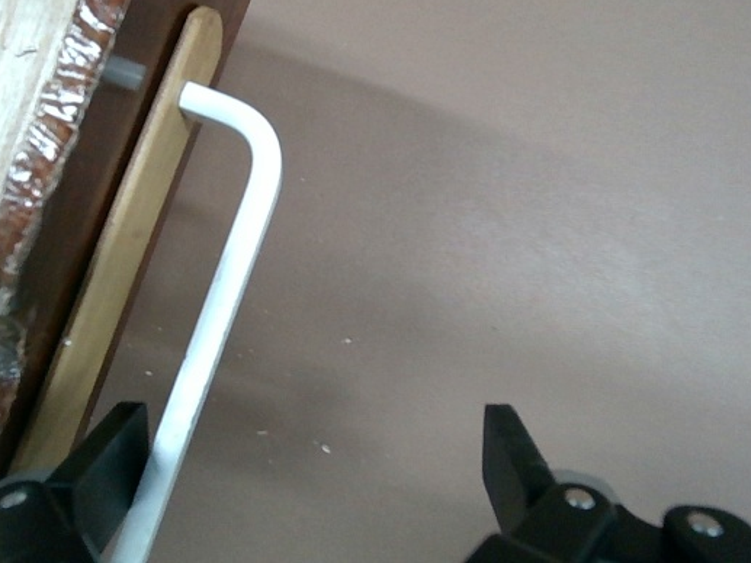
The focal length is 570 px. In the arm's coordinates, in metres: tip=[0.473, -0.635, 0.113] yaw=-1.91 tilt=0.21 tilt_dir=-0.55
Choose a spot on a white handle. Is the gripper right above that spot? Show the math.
White handle: pixel (201, 102)
Where the gripper would land: (323, 371)
Offset right in the image ≈ -0.029 m
Offset up in the image ≈ 0.092 m
Image right, in the arm's axes = (cos(yaw), sin(yaw)) = (cos(-1.91), sin(-1.91)) = (-0.333, -0.943)
Image up, in the arm's axes = (-sin(yaw), cos(yaw)) = (0.943, -0.333)
Move = offset right · image right + offset up · image up = -0.029 · (-0.333, -0.943) + 0.092 · (0.943, -0.333) = (0.096, -0.003) m
Goal = tip + move = (0.473, -0.635) + (0.096, -0.003) = (0.569, -0.638) m
Length of the move = √(0.096² + (-0.003)²) = 0.096 m
Lined up (within 0.02 m)? 0.096 ≥ 0.02, so no
